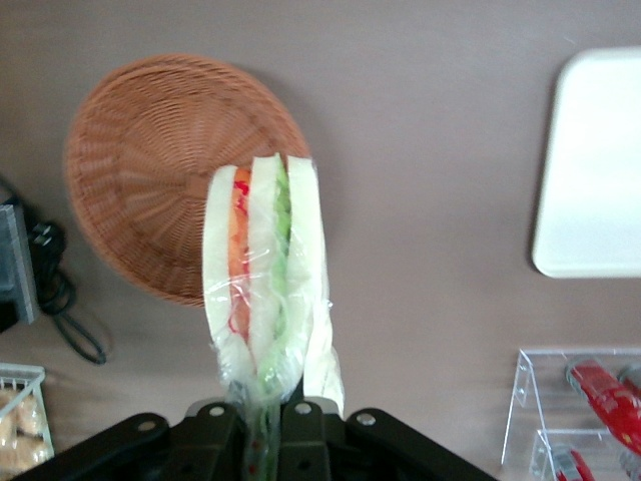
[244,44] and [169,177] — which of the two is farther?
[169,177]

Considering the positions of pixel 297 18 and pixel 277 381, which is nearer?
pixel 277 381

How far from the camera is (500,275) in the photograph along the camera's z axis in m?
0.52

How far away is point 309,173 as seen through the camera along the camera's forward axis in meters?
0.17

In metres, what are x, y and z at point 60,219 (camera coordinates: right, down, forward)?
(-0.357, -0.035, 0.525)

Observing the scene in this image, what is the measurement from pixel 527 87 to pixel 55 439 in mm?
894

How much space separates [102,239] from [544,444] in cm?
62.8

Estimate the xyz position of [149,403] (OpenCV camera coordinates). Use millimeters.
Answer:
(-283, 257, 629)

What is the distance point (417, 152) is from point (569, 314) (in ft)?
1.03

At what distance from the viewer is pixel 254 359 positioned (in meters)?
0.13

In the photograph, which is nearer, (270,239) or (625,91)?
(270,239)

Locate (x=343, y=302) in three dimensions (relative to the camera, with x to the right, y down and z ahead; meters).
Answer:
(0.028, 0.079, 0.545)

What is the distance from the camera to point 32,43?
0.45 m

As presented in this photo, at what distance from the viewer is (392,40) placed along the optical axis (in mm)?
428

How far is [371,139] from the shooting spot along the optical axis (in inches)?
18.35

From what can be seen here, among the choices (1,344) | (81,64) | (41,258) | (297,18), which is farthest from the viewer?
(1,344)

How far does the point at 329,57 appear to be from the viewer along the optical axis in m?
0.44

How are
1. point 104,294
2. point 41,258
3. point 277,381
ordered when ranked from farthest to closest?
point 104,294, point 41,258, point 277,381

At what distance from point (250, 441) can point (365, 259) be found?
1.343 feet

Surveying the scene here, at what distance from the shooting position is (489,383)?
0.58 m

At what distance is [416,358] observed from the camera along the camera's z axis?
1.874 ft

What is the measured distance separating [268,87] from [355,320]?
326 millimetres

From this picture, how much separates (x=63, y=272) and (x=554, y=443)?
0.72 metres
